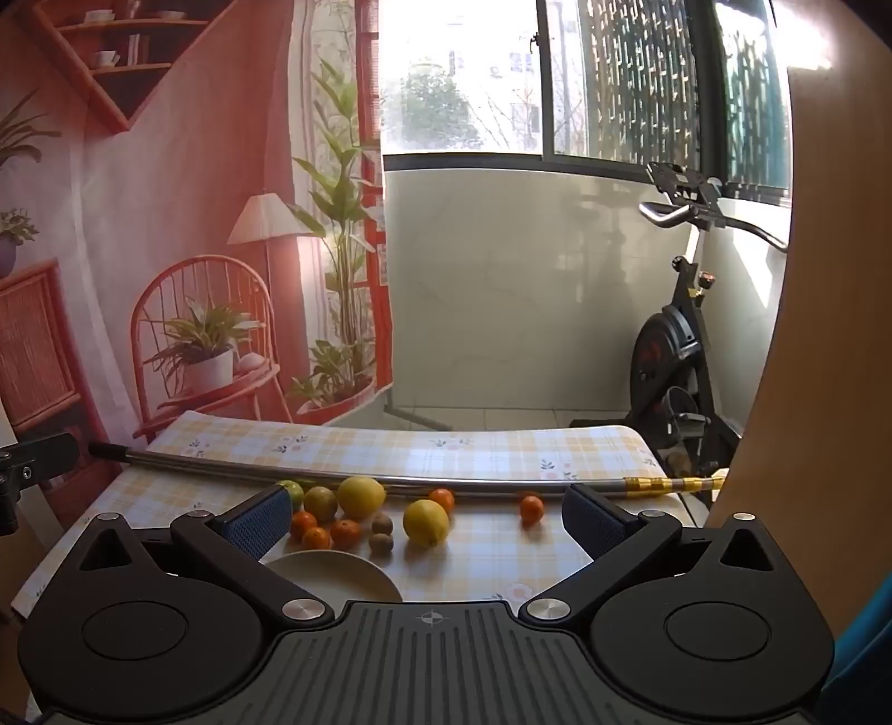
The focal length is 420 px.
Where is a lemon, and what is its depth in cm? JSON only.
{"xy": [360, 494], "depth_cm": 52.9}
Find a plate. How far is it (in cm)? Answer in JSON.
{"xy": [339, 577], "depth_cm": 44.1}
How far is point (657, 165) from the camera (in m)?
1.04
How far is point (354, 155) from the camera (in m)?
1.13
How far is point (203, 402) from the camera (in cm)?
94.4
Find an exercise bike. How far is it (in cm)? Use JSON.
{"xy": [673, 411], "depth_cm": 85.2}
